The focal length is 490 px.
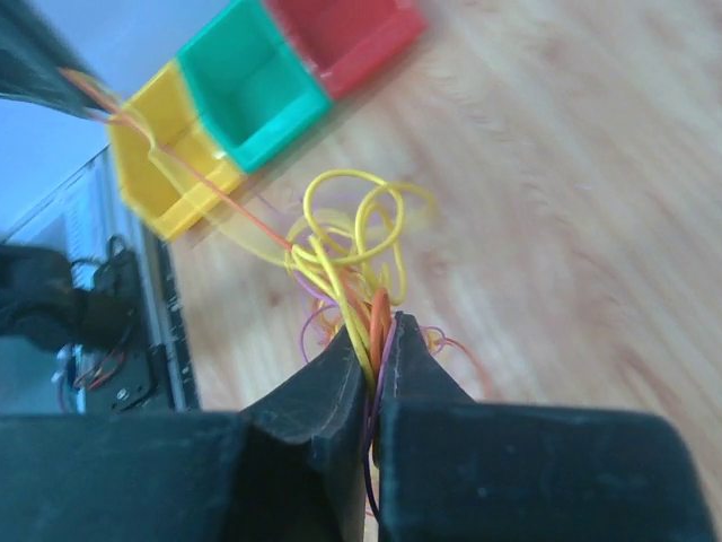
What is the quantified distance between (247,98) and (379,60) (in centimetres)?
20.6

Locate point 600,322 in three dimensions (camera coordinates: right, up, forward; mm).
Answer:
(171, -37, 333)

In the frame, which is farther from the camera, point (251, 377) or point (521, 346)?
point (251, 377)

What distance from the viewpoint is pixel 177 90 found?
0.604 m

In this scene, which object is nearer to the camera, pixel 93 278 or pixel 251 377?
pixel 251 377

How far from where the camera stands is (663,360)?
0.306 metres

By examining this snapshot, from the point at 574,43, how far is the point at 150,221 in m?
0.465

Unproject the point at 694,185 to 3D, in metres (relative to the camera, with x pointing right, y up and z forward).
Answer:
(0.240, 0.061, 0.329)

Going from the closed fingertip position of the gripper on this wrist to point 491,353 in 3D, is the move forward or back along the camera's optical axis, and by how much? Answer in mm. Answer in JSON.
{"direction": "forward", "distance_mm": 216}

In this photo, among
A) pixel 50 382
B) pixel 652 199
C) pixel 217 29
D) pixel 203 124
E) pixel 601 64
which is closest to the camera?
pixel 652 199

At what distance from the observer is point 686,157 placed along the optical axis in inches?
13.31

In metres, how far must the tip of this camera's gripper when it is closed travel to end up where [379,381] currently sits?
0.057

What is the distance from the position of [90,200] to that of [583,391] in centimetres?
69.0

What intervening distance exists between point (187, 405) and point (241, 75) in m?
0.403

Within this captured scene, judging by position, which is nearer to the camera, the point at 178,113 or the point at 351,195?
the point at 351,195

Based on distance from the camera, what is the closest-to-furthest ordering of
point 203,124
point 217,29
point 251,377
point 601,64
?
1. point 601,64
2. point 251,377
3. point 203,124
4. point 217,29

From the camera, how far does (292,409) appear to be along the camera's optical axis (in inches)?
3.06

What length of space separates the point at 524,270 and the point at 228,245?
0.328 m

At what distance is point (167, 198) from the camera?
592mm

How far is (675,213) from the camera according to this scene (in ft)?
1.083

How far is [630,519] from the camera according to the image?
28 mm

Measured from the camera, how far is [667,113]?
0.355 m

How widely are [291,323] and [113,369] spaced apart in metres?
0.233

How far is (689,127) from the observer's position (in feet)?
1.126

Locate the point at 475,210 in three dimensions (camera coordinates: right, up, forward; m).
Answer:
(0.099, 0.052, 0.411)

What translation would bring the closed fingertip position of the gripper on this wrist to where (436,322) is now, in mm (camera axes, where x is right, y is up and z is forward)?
(57, -25, 248)

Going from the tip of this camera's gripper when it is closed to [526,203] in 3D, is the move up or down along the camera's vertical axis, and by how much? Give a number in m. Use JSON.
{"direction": "up", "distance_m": 0.073}
